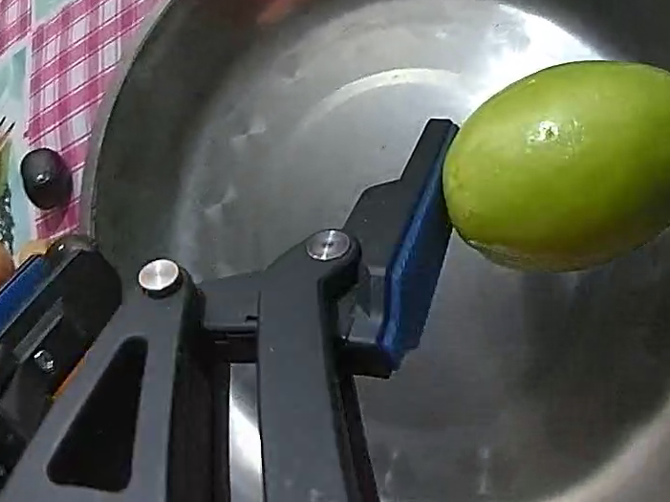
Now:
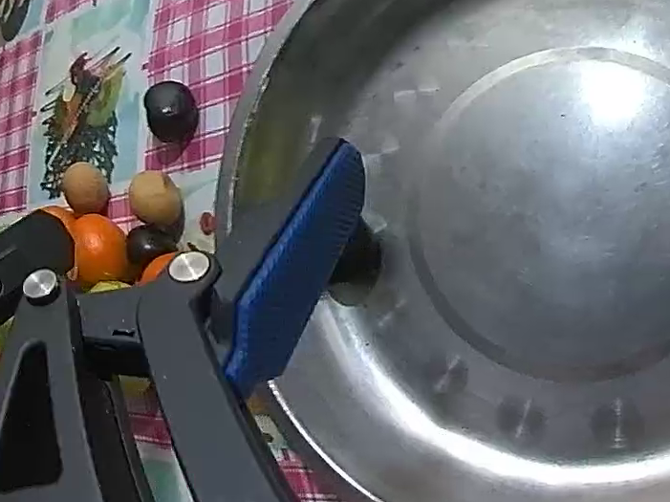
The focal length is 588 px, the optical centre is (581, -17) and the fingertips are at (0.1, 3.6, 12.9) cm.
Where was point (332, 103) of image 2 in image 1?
[176, 155]
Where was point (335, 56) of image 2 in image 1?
[171, 107]
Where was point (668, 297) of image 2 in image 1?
[519, 329]
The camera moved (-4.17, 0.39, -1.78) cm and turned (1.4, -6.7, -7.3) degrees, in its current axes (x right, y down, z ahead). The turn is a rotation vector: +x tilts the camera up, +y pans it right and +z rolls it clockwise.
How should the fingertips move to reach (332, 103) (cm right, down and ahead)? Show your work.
Same point in image 1: (176, 155)
Lens distortion: too large to triangulate
Estimated depth ≈ 20.0 cm
Right of the camera ≈ -9.2 cm
Down from the camera ≈ 4.4 cm
Offset = (right, down, depth) − fingertips = (-9.2, 4.4, 20.0) − (0.1, 3.6, 12.9) = (-9.3, 0.8, 7.1) cm
Between the fingers? no
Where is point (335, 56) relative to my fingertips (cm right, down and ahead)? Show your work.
Same point in image 1: (171, 107)
Lens distortion: too large to triangulate
Estimated depth ≈ 20.3 cm
Right of the camera ≈ -9.1 cm
Down from the camera ≈ 2.7 cm
Offset = (right, down, depth) − fingertips = (-9.1, 2.7, 20.3) − (0.1, 3.6, 12.9) = (-9.2, -0.9, 7.4) cm
Between the fingers? no
